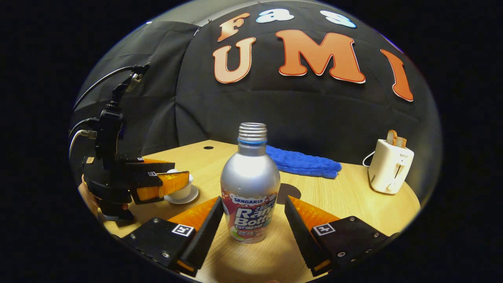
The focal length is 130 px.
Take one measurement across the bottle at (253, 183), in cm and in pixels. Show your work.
Physical size: about 5.8 cm
Edge pixels: (220, 183), (280, 183)
Apparent size = 280 - 220 = 60 px
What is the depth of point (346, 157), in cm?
45.7
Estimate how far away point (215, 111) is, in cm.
70.7
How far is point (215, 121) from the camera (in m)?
0.74
